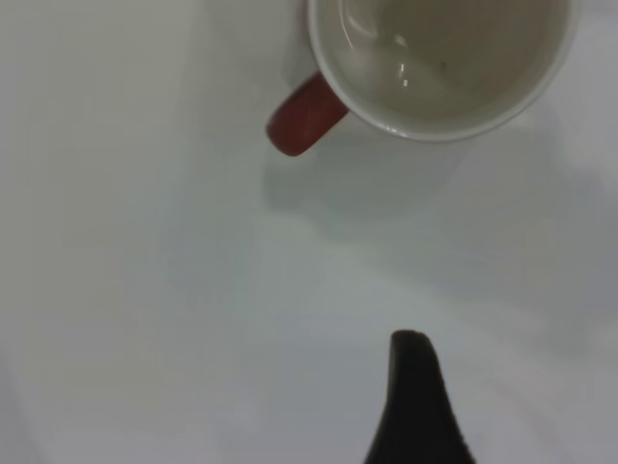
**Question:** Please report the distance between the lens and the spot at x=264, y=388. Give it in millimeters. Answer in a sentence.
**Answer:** Relative to the camera, the spot at x=264, y=388 sits at a depth of 362 mm.

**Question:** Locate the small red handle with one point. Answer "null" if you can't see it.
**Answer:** x=304, y=116

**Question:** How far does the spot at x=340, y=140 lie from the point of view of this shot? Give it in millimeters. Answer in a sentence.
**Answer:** From where the picture was taken, the spot at x=340, y=140 is about 298 mm away.

